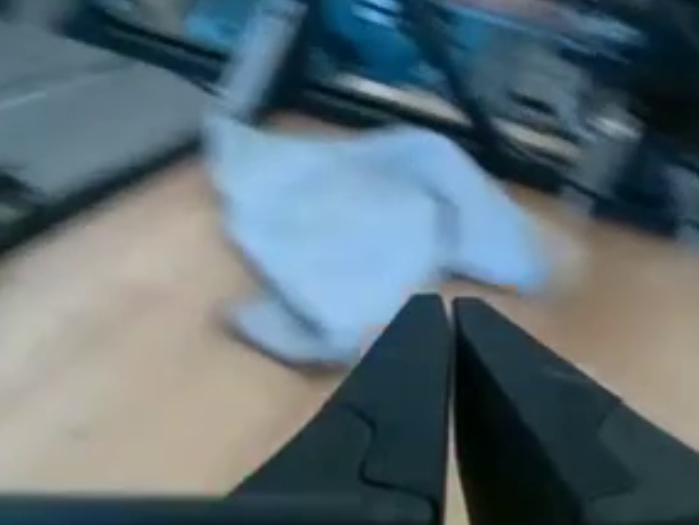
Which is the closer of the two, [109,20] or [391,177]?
[391,177]

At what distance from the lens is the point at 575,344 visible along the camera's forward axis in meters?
0.502

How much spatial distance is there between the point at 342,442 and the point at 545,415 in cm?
1.9

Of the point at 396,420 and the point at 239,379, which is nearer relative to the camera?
the point at 396,420

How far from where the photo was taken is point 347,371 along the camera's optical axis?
430 mm

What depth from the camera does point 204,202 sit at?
579 millimetres

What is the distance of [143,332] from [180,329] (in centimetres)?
2.0

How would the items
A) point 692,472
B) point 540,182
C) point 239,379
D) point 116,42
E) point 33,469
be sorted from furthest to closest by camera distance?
point 116,42, point 540,182, point 239,379, point 33,469, point 692,472

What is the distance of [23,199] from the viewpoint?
50.7 cm

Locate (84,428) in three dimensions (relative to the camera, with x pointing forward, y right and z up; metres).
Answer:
(0.357, -0.117, -0.073)

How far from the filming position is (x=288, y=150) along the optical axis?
666 millimetres

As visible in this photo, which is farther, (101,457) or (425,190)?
(425,190)

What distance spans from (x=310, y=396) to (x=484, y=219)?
225 millimetres

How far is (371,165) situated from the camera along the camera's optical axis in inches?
26.12

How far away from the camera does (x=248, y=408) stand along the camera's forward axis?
0.390 meters

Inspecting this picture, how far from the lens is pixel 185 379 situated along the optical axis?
0.399 m

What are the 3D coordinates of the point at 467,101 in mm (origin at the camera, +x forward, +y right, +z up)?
(740, 110, 151)

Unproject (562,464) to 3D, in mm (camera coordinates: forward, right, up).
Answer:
(65, 17, -16)

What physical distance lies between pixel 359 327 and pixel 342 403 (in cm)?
36.7

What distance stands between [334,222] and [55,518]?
1.760ft

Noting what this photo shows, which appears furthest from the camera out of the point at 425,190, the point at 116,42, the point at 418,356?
the point at 116,42

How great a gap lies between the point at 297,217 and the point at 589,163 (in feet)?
0.977

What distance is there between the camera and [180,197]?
0.575 m
